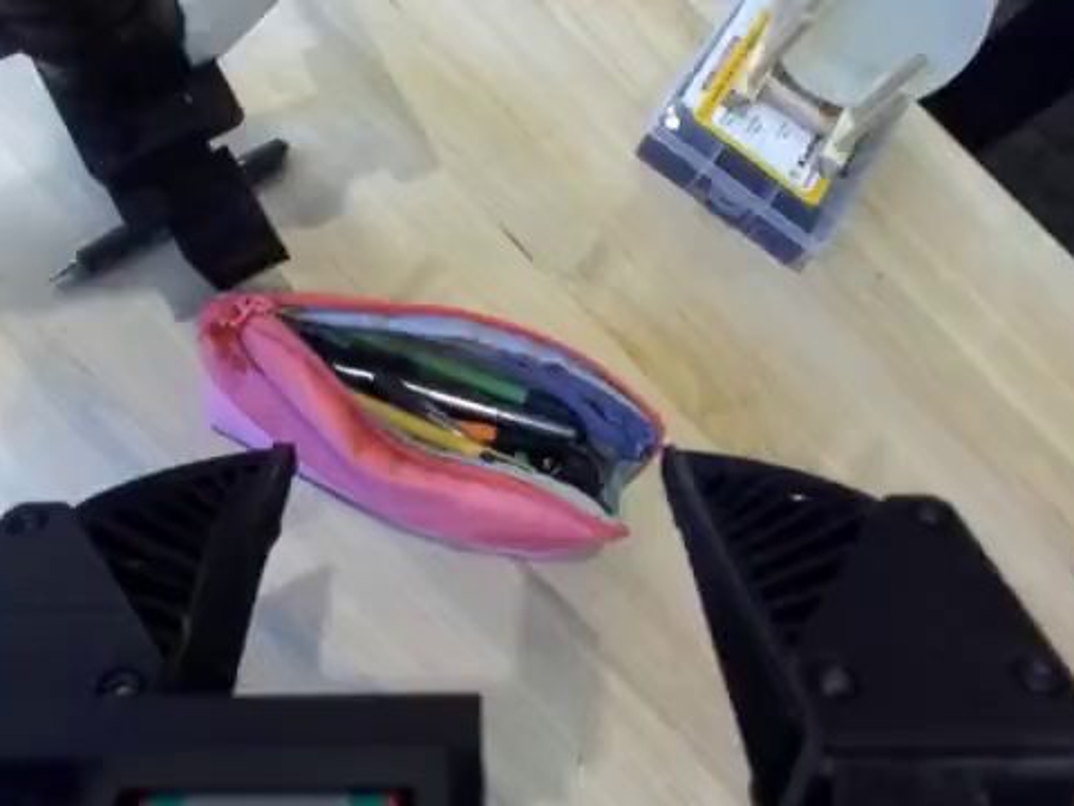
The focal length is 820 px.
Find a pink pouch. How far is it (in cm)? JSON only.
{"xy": [493, 507], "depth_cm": 36.8}
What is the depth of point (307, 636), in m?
0.407
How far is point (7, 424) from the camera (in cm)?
40.2
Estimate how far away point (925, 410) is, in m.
0.522
